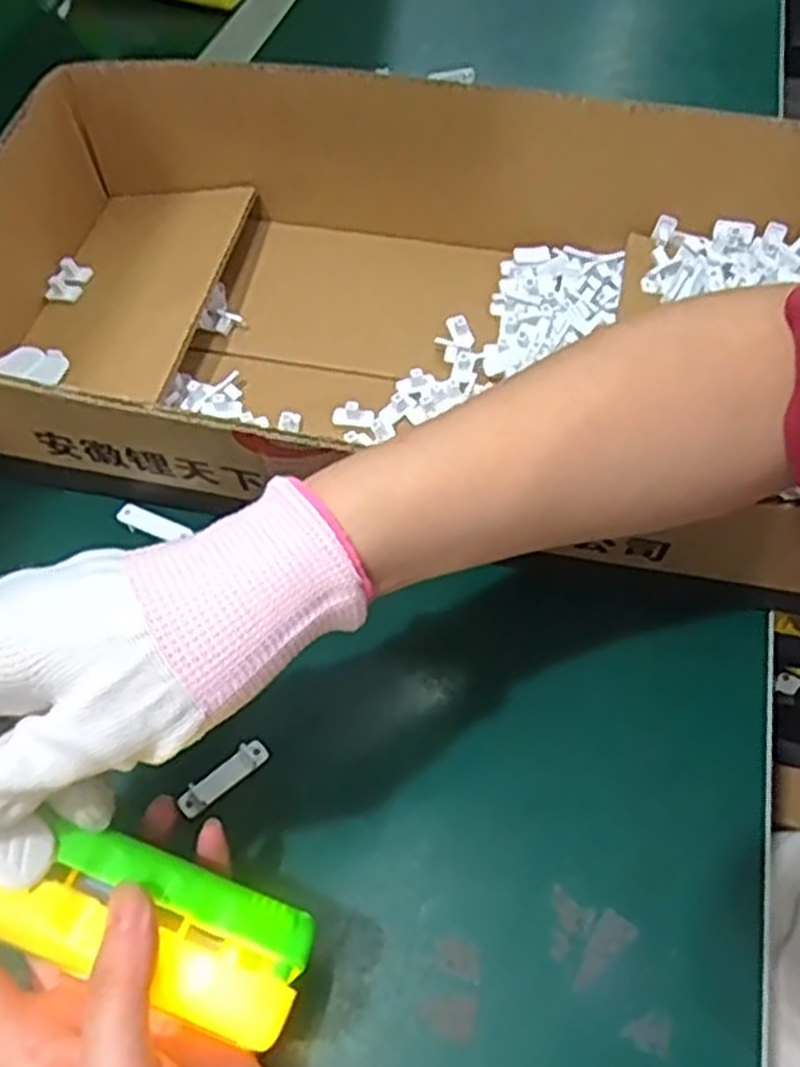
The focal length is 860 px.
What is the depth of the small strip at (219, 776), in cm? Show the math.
Edge pixels: (180, 812), (264, 745)
Real size ≈ 4.1 cm
Size in the image = √((264 − 180)² + (812 − 745)²) = 107 px
Distance from the camera = focal length × real size / size in the image = 860 × 4.1 / 107 = 33.0 cm
